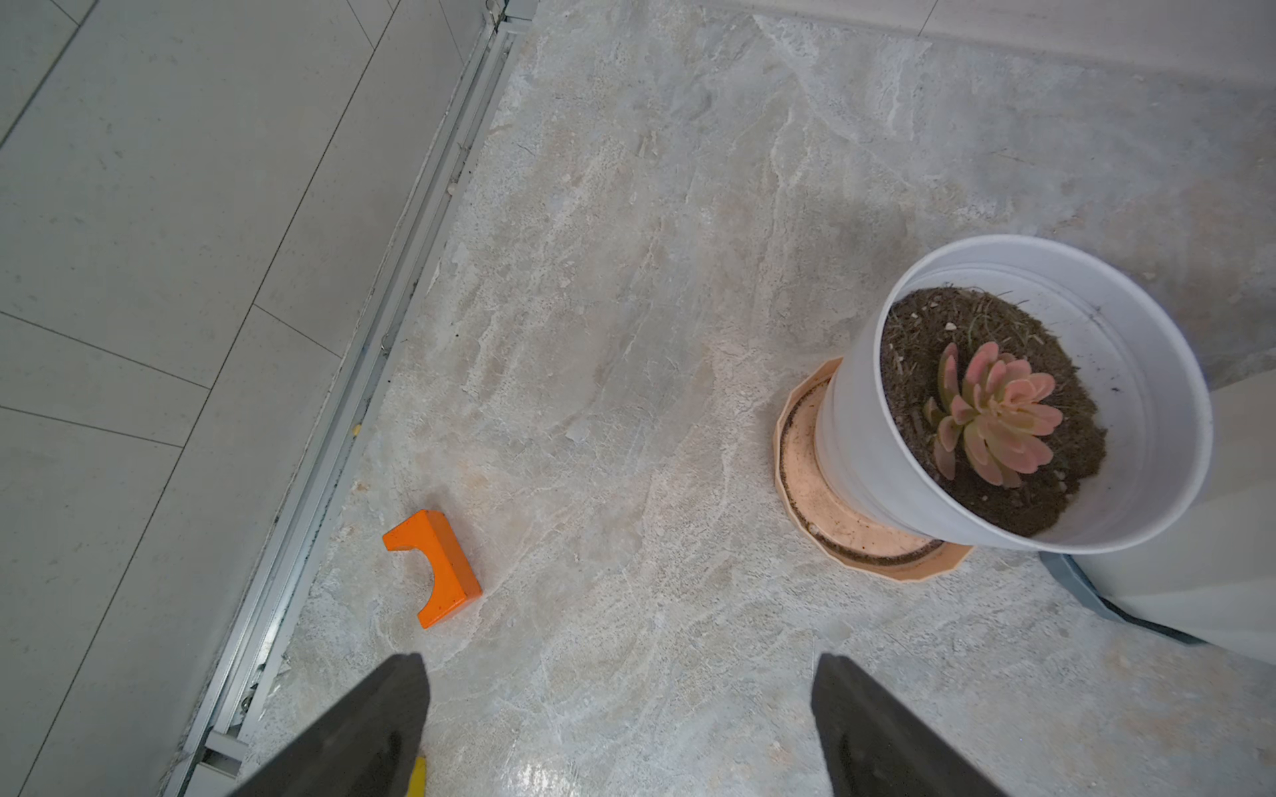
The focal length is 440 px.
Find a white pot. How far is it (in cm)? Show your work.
Pixel: (1118, 336)
Endpoints: (995, 546), (1046, 240)
Apparent size = √((1046 − 995)² + (546 − 240)²) = 310 px
Real size ≈ 13.5 cm
Depth = focal length × real size ÷ apparent size = 440 × 13.5 ÷ 310 = 19.2 cm
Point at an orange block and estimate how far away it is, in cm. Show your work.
Pixel: (423, 532)
Endpoints: (408, 519), (453, 611)
Apparent size = √((453 − 408)² + (611 − 519)²) = 102 px
Real size ≈ 5.8 cm
Depth = focal length × real size ÷ apparent size = 440 × 5.8 ÷ 102 = 25.0 cm
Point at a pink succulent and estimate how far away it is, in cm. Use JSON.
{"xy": [999, 419], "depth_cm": 20.1}
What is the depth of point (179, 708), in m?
0.299
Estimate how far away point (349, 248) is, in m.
0.355
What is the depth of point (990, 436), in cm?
20.2
